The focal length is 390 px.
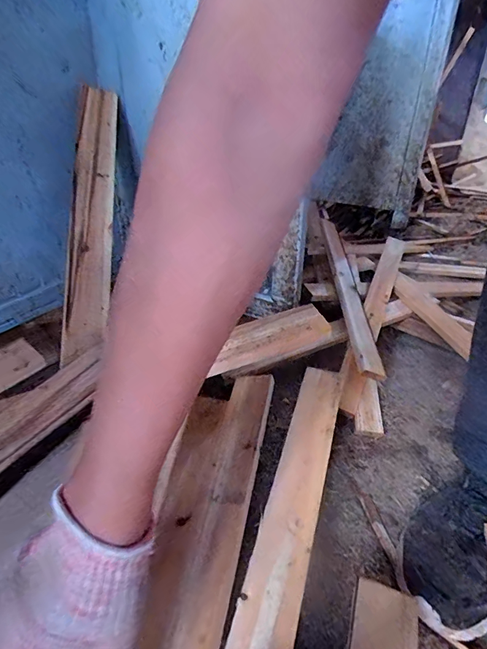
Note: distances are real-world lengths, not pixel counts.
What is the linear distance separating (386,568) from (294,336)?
269 mm

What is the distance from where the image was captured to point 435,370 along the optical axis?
2.413 ft

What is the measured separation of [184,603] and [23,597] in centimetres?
15.4

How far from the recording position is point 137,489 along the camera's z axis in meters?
0.21

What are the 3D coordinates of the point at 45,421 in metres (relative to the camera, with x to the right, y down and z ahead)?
(-0.187, 0.091, 0.368)

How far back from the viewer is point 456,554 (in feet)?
1.28

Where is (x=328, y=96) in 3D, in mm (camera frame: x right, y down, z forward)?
(38, -102, 175)

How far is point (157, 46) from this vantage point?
0.51 meters

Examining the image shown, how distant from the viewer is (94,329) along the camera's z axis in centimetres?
48.0

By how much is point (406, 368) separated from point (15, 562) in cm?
67.8

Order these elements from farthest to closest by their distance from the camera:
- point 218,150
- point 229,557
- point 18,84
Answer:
point 18,84
point 229,557
point 218,150

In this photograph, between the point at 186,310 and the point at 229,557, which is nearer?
the point at 186,310

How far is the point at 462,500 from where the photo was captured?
16.66 inches

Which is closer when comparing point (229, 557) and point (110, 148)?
point (229, 557)

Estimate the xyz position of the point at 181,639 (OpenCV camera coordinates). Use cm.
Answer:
(-5.0, 25.1, 31.1)

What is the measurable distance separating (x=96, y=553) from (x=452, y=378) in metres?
0.68

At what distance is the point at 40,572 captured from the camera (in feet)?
0.74

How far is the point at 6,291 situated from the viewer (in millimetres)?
556

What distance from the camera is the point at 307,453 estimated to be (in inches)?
17.53

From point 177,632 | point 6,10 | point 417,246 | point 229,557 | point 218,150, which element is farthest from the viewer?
point 417,246

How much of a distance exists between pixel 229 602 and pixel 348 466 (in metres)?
0.27

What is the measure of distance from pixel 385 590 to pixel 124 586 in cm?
24.3

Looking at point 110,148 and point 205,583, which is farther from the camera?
point 110,148
